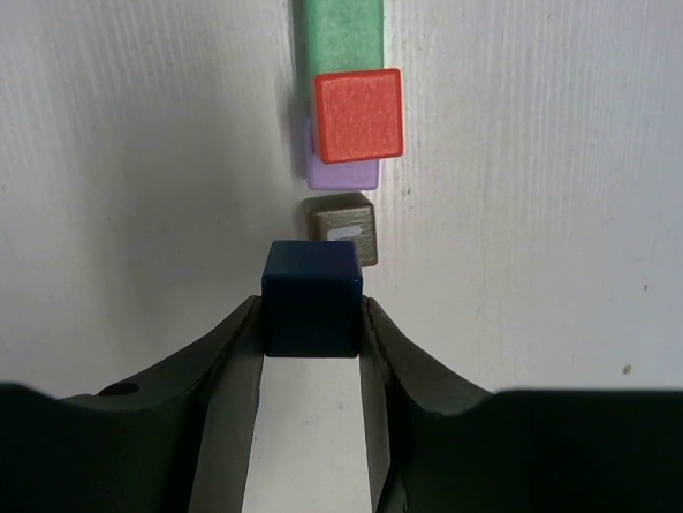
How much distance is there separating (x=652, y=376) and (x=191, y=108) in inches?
12.34

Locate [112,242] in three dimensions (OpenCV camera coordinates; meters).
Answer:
(-0.111, -0.007, 0.214)

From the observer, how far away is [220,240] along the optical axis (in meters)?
0.221

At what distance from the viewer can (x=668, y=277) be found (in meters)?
0.265

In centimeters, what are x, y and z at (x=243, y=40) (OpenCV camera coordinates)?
(-4.3, -9.4, 19.5)

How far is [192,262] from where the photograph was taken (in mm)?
223

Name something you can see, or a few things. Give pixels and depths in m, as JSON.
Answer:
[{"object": "dark blue cube", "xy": [311, 298], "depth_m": 0.135}, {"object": "dark olive cube", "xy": [342, 228], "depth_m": 0.197}, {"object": "red cube", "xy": [357, 114], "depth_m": 0.155}, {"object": "green bar", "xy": [343, 22], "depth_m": 0.173}, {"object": "purple block", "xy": [342, 173], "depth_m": 0.188}]

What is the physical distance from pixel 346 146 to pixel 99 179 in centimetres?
12.2

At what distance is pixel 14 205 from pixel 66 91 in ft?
0.192

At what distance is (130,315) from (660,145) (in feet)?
0.949

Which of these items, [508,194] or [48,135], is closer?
[48,135]

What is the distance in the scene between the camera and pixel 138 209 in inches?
8.30

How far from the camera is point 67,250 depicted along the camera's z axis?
21.2 centimetres

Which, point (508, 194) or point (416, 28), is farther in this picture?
point (508, 194)

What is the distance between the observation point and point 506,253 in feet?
0.805

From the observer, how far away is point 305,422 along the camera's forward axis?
262 mm

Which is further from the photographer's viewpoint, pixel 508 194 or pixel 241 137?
pixel 508 194

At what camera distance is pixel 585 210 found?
0.801 feet
